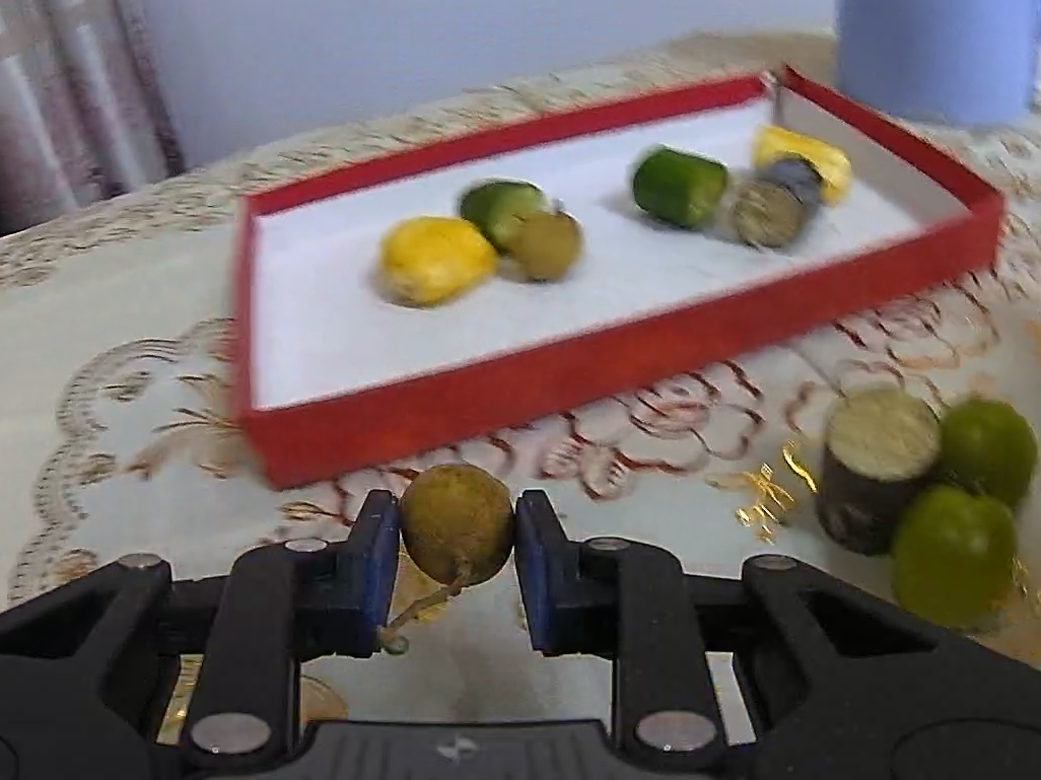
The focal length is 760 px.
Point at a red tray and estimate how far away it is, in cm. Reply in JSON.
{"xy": [600, 337], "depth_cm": 23.5}
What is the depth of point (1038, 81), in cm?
40.2
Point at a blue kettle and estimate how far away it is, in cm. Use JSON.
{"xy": [949, 12], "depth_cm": 36.7}
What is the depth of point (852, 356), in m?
0.247
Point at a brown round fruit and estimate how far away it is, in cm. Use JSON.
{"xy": [453, 506], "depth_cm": 12.7}
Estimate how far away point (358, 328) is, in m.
0.312
